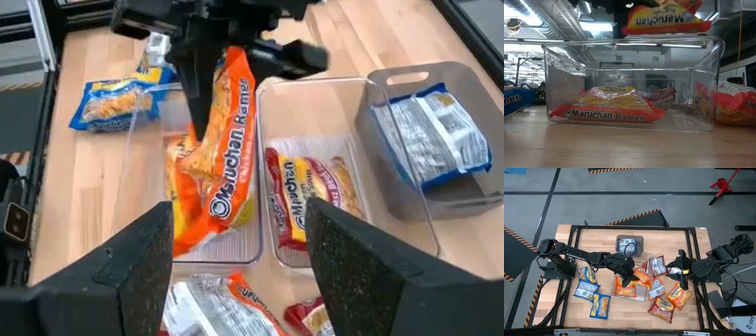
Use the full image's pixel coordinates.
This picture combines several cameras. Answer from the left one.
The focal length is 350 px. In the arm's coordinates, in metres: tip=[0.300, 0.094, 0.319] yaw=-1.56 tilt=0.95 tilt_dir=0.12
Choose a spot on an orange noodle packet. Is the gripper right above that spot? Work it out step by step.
Orange noodle packet: pixel (222, 146)
Spot straight below the gripper: (258, 332)
Gap right in the image ≈ -0.014 m
Gap up in the image ≈ 0.091 m
Image right, in the arm's axes = (cos(yaw), sin(yaw)) = (cos(-1.56), sin(-1.56)) = (0.011, -1.000)
Image up, in the arm's axes = (-sin(yaw), cos(yaw)) = (1.000, 0.011)
Move = gap right · image right + gap up · image up = -0.014 · (0.011, -1.000) + 0.091 · (1.000, 0.011) = (0.091, 0.015) m
New position = tip + move = (0.300, 0.094) + (0.091, 0.015) = (0.391, 0.109) m
Distance to move = √(0.091² + 0.015²) = 0.092 m
Lined up (within 0.02 m)? 0.092 ≥ 0.02, so no
